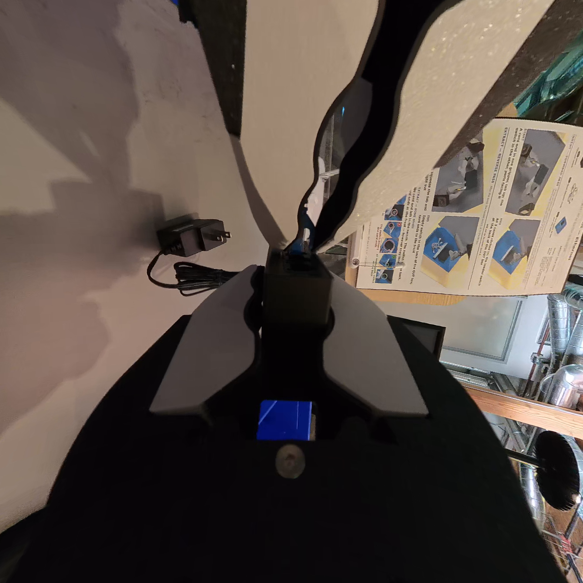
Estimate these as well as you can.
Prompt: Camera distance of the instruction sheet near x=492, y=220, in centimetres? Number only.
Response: 42.0

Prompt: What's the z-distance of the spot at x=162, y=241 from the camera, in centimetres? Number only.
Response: 23.5

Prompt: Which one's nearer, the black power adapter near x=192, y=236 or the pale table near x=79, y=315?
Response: pale table

